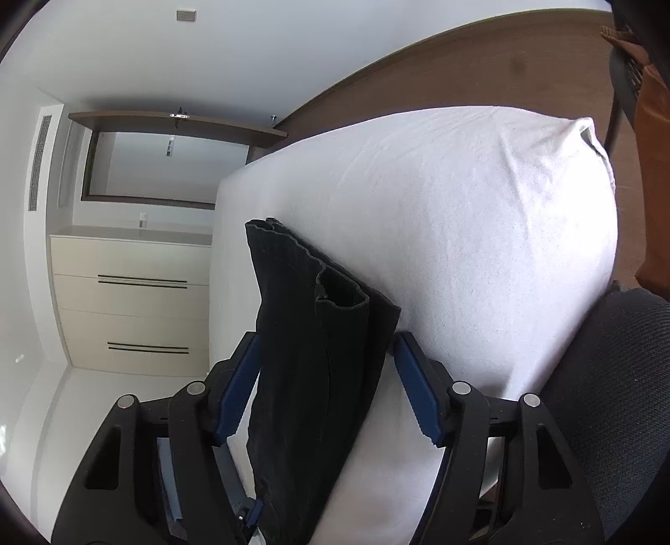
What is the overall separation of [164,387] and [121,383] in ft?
2.086

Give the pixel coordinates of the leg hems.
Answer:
[318,302]

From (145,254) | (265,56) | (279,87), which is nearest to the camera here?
(265,56)

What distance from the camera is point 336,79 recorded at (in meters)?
1.426

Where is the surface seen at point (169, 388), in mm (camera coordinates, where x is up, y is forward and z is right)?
(-1438, 2558, -1975)

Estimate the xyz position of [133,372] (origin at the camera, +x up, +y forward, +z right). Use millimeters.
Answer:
(-1291, 2477, -2522)

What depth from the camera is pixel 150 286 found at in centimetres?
238.4

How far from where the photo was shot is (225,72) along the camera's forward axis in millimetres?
1276

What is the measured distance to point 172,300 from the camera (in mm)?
2560

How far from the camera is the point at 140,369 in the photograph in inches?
99.20

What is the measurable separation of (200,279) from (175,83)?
2.049 meters

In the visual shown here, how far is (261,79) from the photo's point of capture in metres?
1.422

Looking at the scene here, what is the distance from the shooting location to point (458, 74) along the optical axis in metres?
0.760

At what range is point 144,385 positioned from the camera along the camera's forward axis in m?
2.432

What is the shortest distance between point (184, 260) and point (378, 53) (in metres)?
2.607

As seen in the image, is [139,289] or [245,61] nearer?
[245,61]

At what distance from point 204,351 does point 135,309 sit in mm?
1046

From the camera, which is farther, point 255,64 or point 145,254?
point 145,254

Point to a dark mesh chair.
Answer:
(616, 377)
